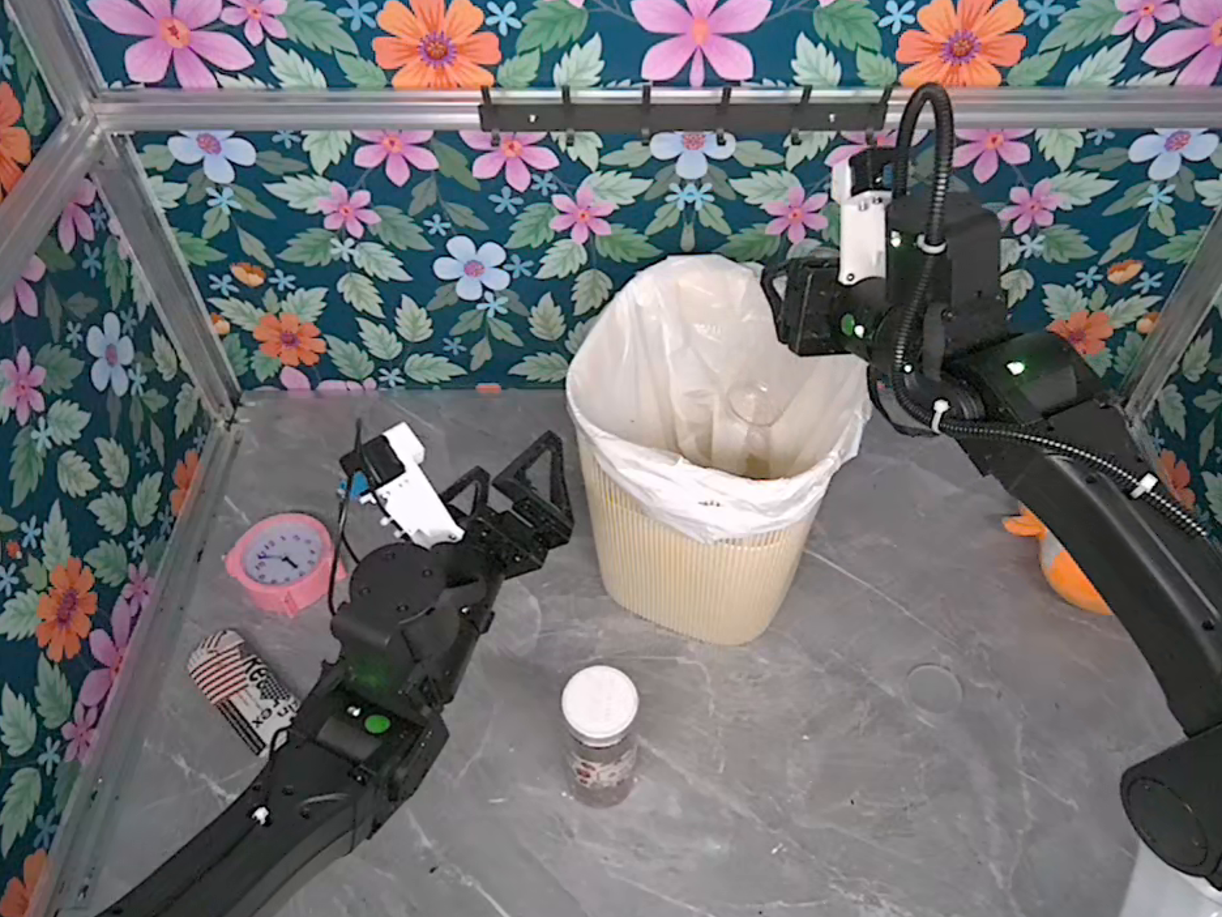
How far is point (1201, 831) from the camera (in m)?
0.49
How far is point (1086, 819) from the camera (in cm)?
88.7
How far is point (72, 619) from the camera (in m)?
0.96
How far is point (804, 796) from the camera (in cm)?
90.1
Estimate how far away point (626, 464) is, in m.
0.78
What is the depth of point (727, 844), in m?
0.87
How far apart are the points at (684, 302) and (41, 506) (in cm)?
65.5
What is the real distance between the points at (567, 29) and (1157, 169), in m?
0.64
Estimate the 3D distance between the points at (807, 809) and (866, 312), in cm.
48.4
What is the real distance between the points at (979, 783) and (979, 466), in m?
0.46
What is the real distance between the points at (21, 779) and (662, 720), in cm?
59.9
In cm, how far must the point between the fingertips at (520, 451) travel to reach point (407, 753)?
25.4
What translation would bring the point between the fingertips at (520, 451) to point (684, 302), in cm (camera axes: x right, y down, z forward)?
13.9, -15.1, 18.2
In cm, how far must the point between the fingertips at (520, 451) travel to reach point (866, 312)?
28.1
